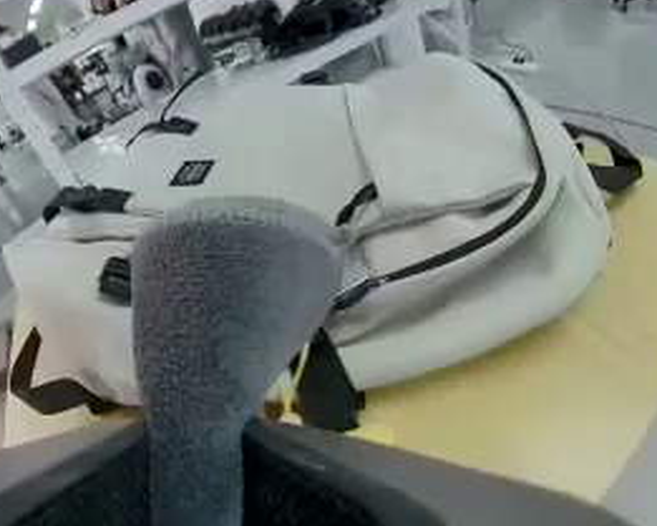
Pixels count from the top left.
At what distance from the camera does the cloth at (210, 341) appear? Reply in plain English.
It's 94 millimetres away.
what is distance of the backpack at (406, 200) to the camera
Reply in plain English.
238 millimetres.
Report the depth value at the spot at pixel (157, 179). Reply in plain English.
Looks like 293 millimetres.
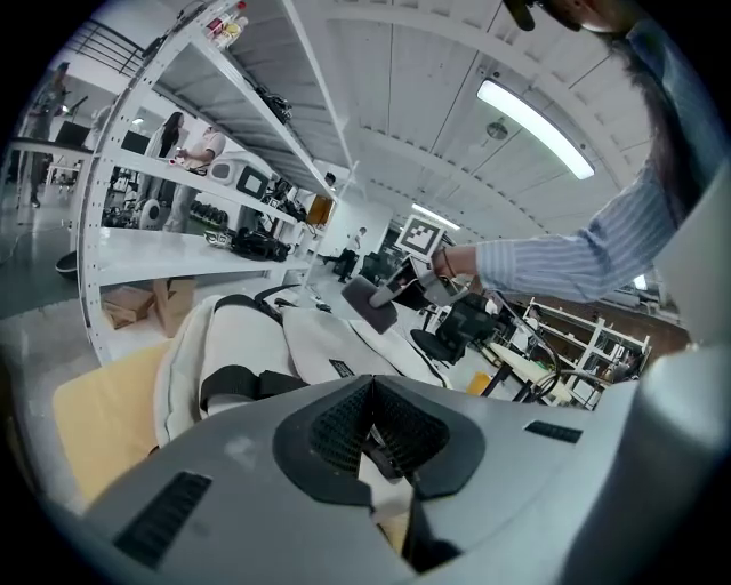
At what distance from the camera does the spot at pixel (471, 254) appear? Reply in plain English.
It's 262 millimetres away.
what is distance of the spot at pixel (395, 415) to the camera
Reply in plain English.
79 millimetres.
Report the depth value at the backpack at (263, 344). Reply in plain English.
Looks like 189 millimetres.
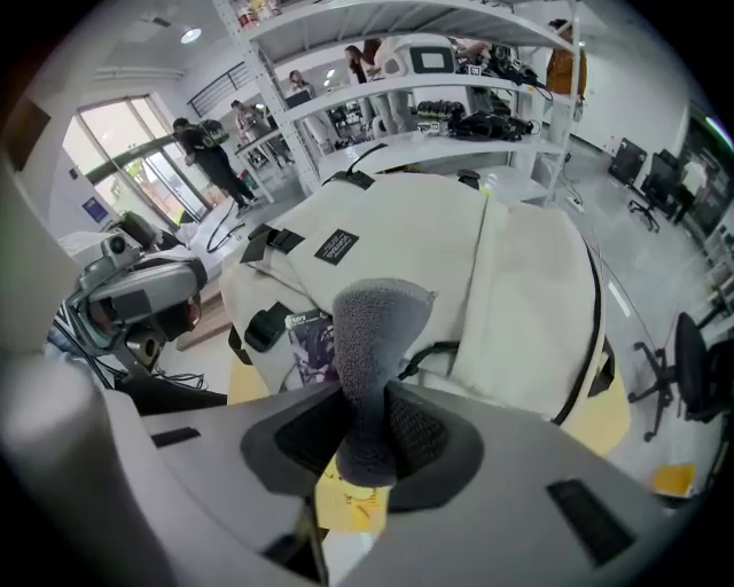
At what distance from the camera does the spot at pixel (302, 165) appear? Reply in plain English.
It's 672 millimetres away.
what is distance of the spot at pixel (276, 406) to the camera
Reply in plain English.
65 millimetres.
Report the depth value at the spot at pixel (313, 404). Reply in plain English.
Looks like 73 millimetres.
